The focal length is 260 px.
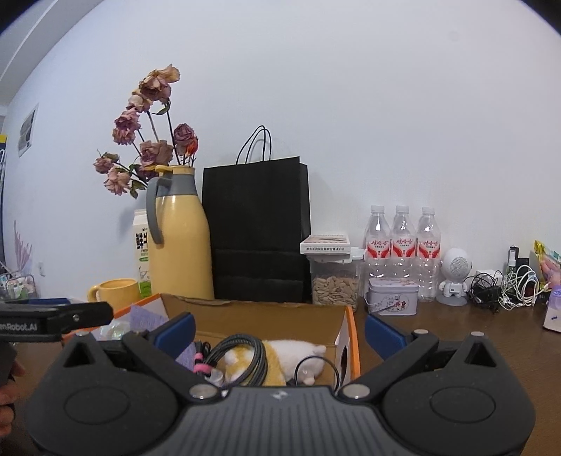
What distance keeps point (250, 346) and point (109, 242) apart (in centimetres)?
87.4

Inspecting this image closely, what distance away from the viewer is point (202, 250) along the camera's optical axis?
0.508 m

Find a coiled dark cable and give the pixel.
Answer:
[242,351]

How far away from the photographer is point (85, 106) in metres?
0.818

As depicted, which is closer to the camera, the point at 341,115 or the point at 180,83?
the point at 341,115

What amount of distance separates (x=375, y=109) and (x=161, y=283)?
646mm

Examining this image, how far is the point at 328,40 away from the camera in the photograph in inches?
21.55

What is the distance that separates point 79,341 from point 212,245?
0.557m

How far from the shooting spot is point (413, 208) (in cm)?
57.4

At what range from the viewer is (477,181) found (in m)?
0.511

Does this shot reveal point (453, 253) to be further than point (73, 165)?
No

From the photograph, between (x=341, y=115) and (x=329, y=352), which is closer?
(x=329, y=352)

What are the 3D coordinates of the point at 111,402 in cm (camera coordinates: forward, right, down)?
(4.4, -3.9, 3.5)

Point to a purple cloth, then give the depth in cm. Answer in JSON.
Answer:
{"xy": [147, 317], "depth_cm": 31.2}

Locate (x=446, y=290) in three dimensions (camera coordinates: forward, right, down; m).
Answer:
(0.529, 0.397, 0.089)

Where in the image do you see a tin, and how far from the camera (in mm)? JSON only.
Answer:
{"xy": [393, 296], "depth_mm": 483}

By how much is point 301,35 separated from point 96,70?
99.6cm

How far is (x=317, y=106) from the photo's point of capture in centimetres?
59.6

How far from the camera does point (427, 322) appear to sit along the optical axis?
43.6cm

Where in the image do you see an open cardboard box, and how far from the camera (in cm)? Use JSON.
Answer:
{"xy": [252, 310], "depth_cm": 39.4}

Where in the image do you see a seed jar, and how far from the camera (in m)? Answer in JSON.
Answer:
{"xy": [335, 286], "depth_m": 0.520}

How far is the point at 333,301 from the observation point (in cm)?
52.5

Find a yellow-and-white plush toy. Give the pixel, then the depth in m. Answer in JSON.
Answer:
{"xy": [291, 353], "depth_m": 0.279}
